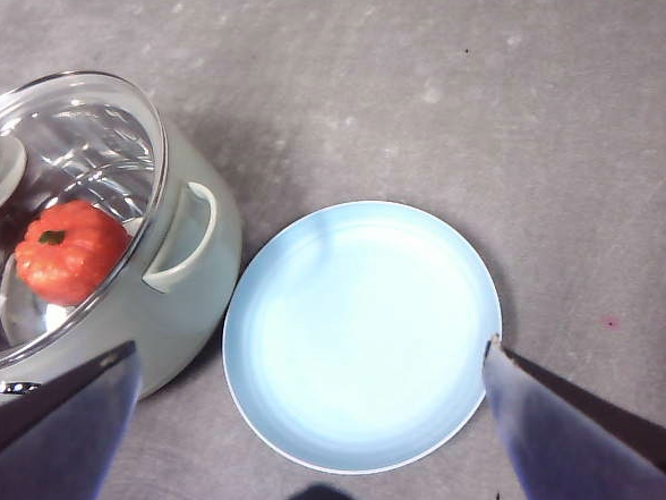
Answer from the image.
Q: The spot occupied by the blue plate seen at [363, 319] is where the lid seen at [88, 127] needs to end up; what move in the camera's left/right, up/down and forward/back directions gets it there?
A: 0.218 metres to the right; 0.151 metres down; 0.029 metres back
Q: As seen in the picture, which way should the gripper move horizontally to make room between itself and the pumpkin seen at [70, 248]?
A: right
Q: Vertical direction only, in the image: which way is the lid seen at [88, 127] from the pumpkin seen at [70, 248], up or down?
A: up
